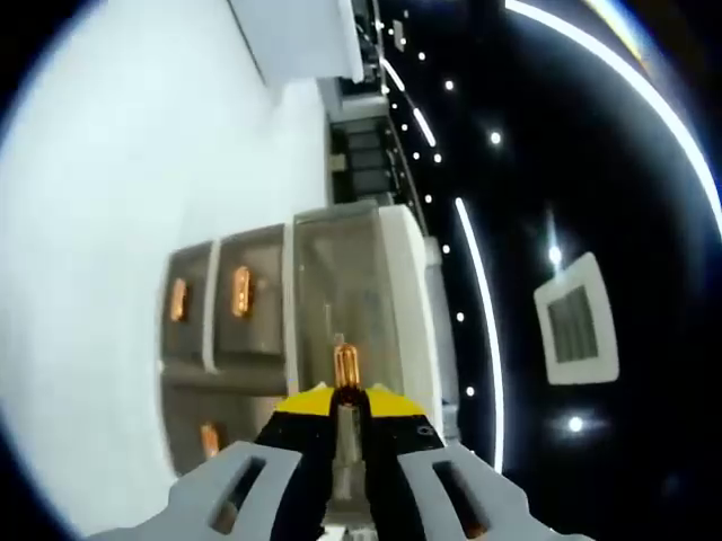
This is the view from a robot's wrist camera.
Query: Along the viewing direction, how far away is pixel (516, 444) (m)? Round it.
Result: It's roughly 2.17 metres from the lens.
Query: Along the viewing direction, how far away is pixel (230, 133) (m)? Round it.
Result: It's roughly 0.31 metres from the lens.
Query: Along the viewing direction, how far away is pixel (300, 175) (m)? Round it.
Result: It's roughly 0.74 metres from the lens.
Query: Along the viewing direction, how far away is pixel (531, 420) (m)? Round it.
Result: It's roughly 1.99 metres from the lens.
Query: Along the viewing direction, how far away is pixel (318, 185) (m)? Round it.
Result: It's roughly 1.02 metres from the lens.
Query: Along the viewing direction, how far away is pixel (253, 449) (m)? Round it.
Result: It's roughly 0.06 metres from the lens.
